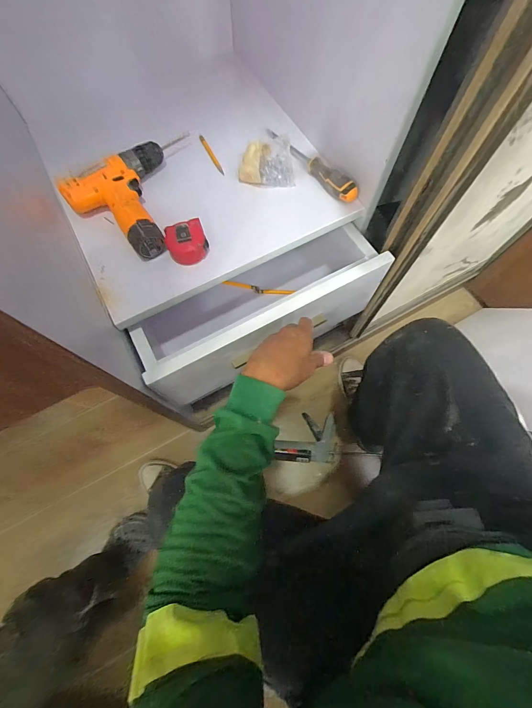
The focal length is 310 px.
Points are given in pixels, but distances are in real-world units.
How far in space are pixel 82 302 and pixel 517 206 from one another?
0.839 meters

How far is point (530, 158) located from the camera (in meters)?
0.472

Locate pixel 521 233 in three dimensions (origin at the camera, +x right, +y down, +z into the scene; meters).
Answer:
(0.686, -0.323, 0.833)

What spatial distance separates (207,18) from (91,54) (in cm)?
24.5

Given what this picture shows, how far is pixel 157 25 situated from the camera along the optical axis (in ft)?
1.899

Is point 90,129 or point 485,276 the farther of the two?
point 485,276

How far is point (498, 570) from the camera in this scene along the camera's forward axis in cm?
28.7

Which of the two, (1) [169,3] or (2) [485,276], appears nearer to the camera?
(1) [169,3]

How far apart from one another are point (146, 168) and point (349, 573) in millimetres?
696

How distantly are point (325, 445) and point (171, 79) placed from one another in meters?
0.923

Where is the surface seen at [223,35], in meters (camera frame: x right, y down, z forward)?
(-0.086, -0.647, 0.627)

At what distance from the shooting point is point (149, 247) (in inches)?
18.93

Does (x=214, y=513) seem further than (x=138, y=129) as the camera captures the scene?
No

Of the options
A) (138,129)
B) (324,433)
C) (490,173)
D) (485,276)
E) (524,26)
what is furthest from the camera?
(485,276)

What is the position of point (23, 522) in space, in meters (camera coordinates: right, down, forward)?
(-0.656, 0.456, 0.837)

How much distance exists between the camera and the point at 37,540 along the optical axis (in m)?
0.890

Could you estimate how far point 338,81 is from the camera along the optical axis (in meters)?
0.484

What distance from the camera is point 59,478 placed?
0.837m

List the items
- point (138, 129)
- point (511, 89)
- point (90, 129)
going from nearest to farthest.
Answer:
point (511, 89) → point (90, 129) → point (138, 129)

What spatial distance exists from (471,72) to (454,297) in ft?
2.770

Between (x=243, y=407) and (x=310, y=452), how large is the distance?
58.7 cm

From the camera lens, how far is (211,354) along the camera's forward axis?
49.9 centimetres

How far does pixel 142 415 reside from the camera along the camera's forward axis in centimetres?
103.5
